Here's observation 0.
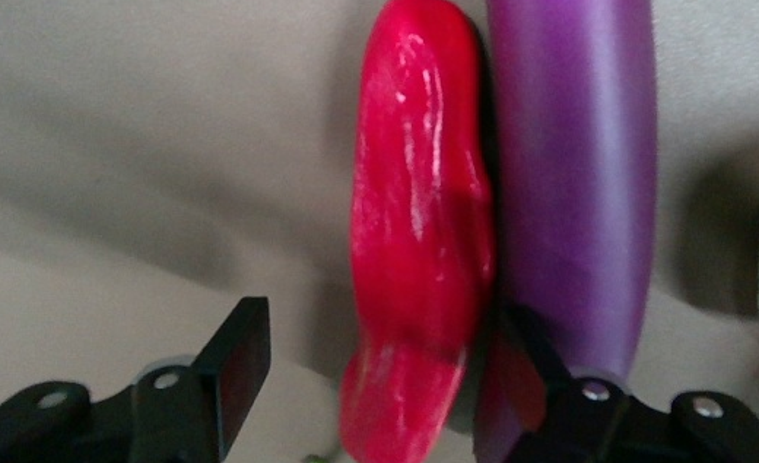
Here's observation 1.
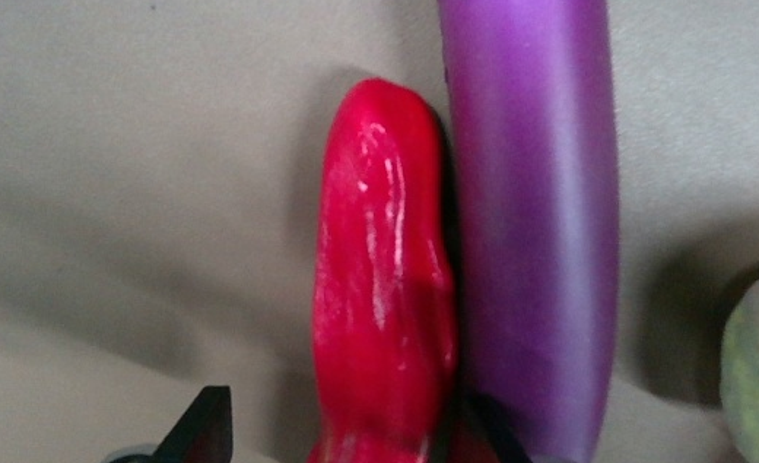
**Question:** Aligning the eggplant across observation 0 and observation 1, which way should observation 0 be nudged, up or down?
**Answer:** down

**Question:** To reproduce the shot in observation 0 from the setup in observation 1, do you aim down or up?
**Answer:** down

